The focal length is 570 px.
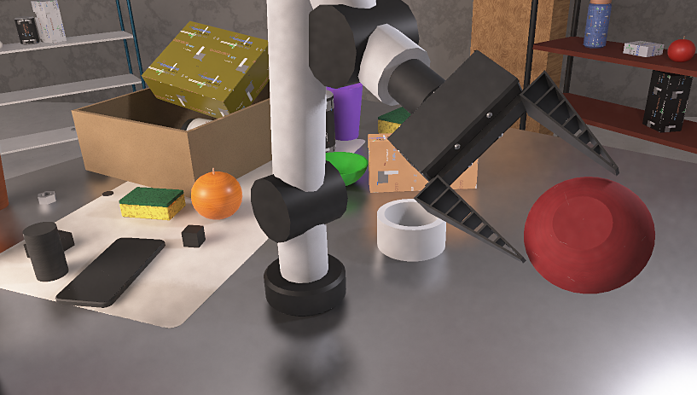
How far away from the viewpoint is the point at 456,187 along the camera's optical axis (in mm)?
978

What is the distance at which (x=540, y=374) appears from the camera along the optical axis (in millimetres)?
574

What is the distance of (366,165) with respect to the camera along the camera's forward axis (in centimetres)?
99.4

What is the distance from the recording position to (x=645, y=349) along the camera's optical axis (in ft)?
1.976

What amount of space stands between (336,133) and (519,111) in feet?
2.596

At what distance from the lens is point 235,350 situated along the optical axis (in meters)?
0.621

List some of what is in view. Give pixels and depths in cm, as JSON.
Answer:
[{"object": "phone", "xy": [110, 273], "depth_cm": 75.4}, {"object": "box", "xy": [210, 70], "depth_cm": 110.6}, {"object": "cup", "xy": [347, 111], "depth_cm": 118.8}, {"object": "sponge", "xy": [152, 203], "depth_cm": 89.8}]

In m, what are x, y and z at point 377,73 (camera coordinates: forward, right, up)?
(0.495, 0.025, 0.107)

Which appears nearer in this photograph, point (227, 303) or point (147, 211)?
point (227, 303)

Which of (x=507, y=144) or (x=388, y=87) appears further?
(x=507, y=144)

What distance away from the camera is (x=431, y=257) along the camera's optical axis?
0.778 meters

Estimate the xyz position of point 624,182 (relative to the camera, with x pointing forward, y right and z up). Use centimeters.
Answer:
(98.6, 47.4, 2.6)

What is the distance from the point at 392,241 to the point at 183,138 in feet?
1.302

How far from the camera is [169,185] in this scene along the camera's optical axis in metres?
0.999

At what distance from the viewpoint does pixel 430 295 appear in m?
0.701

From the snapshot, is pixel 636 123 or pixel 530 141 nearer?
pixel 530 141

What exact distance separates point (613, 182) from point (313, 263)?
36.0 cm

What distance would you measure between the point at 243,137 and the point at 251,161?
0.053 metres
